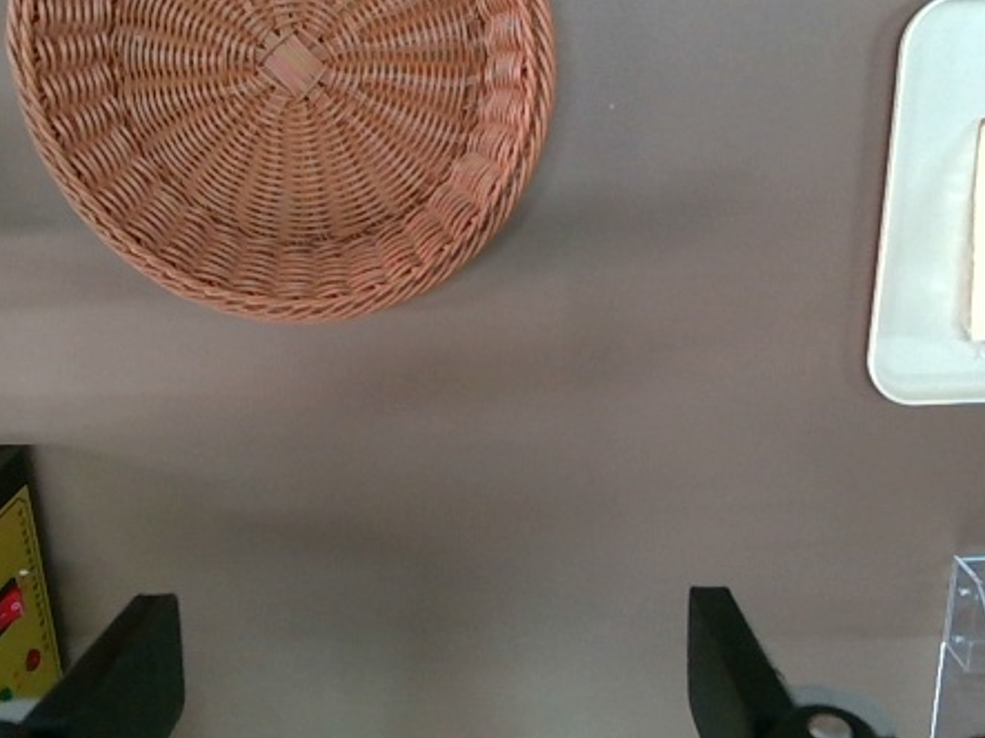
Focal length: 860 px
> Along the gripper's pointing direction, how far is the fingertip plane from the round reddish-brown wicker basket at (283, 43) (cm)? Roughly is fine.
37
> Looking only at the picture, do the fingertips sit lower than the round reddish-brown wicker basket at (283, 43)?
yes
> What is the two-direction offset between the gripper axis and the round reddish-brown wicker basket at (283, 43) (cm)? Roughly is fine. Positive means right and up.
(-11, 14)
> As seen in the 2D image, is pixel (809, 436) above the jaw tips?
yes
